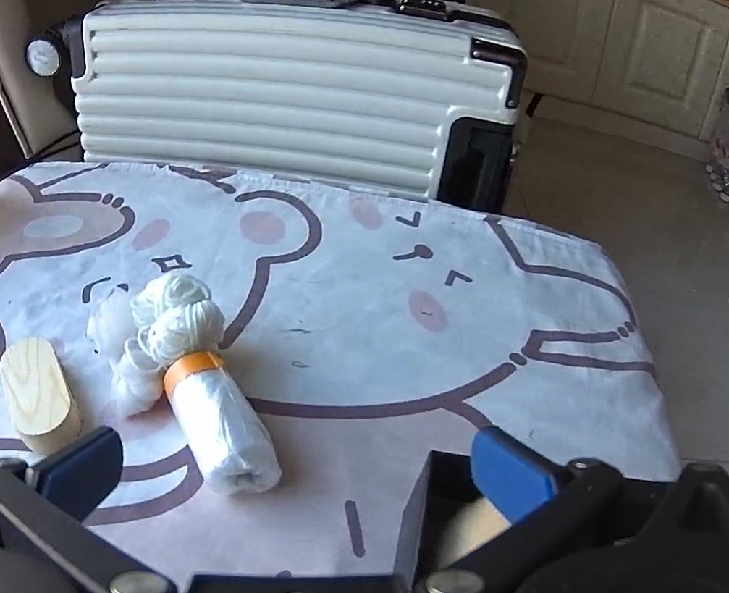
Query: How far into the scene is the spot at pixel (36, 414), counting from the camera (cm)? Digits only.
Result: 28.8
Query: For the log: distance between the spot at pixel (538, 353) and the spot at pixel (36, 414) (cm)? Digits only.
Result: 36.7
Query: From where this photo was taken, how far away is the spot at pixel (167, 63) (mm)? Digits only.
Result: 488
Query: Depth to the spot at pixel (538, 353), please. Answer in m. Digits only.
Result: 0.413
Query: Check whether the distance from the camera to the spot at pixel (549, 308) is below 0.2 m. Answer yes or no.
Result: No.
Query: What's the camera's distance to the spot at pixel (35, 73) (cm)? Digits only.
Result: 50.7
